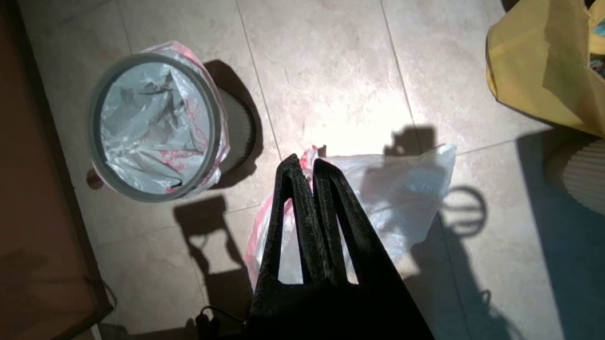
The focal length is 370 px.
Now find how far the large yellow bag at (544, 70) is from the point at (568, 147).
18.5 cm
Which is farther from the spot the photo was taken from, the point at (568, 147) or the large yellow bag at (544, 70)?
The point at (568, 147)
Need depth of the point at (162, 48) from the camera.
63.3 cm
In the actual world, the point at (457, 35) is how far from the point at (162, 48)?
57.4 cm
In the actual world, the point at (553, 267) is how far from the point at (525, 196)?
15.4 cm
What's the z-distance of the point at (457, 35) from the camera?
76.7 cm
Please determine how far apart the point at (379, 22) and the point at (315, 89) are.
19.2 cm
